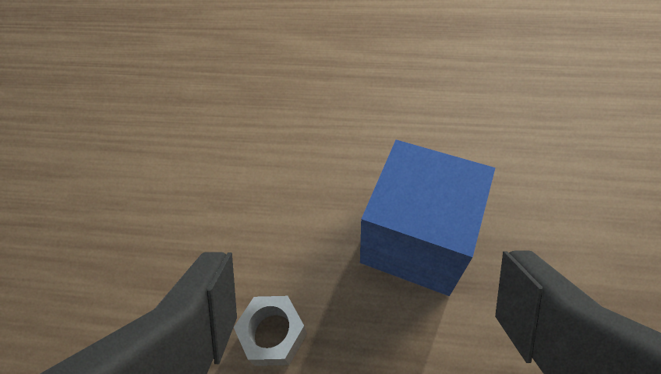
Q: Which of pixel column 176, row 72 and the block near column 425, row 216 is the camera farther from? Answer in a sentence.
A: Of pixel column 176, row 72 and the block near column 425, row 216, the more remote from the camera is pixel column 176, row 72.
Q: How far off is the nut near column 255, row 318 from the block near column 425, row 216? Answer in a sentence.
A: Measured point to point, the block near column 425, row 216 and the nut near column 255, row 318 are 0.06 m apart.
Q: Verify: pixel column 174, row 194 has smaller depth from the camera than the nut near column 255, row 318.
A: no
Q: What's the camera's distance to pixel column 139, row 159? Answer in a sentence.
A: From the viewpoint of this photo, pixel column 139, row 159 is 0.18 m away.
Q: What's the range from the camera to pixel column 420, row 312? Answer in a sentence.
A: Along the camera's viewing axis, pixel column 420, row 312 is 0.14 m out.
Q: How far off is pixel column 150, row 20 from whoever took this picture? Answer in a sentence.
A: The photo places pixel column 150, row 20 at a depth of 0.24 m.
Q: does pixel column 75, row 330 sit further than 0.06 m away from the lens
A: yes
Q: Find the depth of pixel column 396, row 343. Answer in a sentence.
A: Pixel column 396, row 343 appears at a camera distance of 0.13 m.
